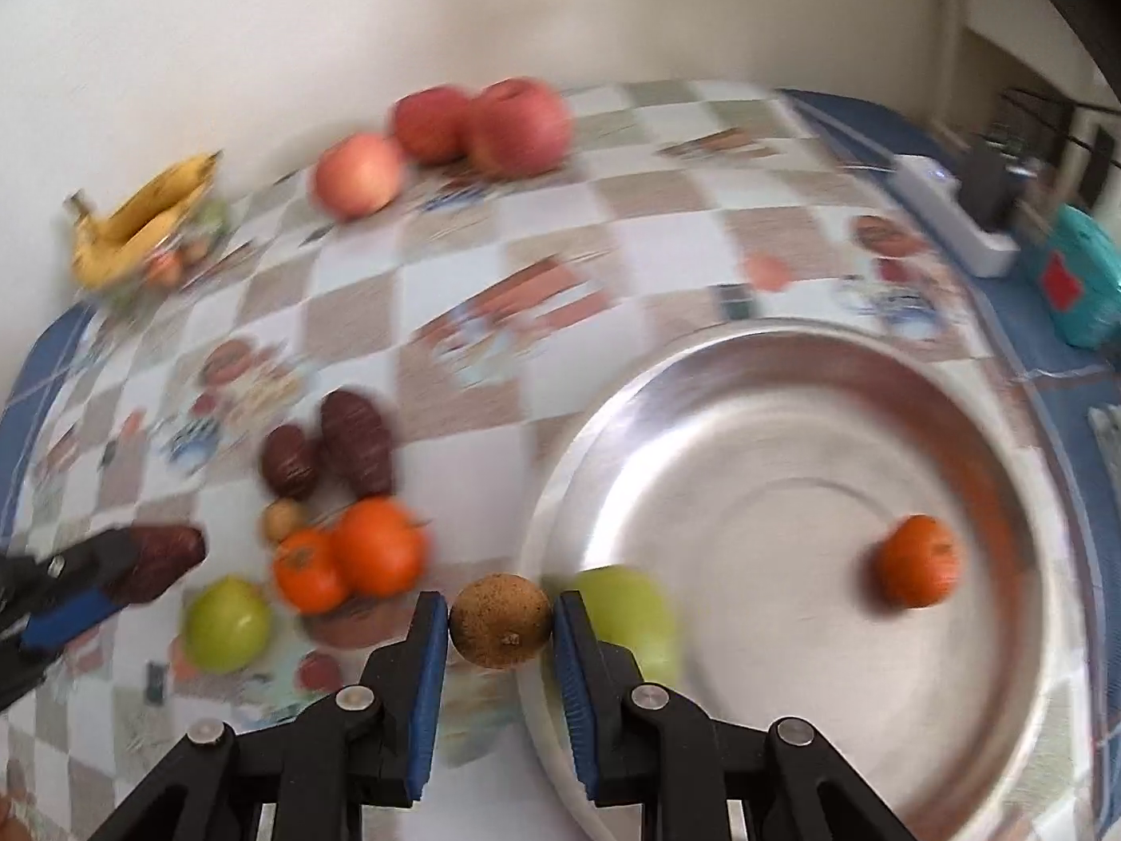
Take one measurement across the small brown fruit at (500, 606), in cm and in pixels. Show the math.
Physical size: about 2.5 cm
Endpoints: (500, 573), (500, 668)
Apparent size = 668 - 573 = 95 px
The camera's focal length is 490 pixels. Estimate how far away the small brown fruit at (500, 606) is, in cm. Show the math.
Distance = focal length * physical size / apparent size = 490 * 2.5 / 95 = 12.9 cm
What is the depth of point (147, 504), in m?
0.26
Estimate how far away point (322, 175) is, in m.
0.29
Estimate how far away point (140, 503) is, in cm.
26.5
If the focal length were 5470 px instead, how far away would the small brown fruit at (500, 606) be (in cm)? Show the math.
Distance = focal length * physical size / apparent size = 5470 * 2.5 / 95 = 143.9 cm
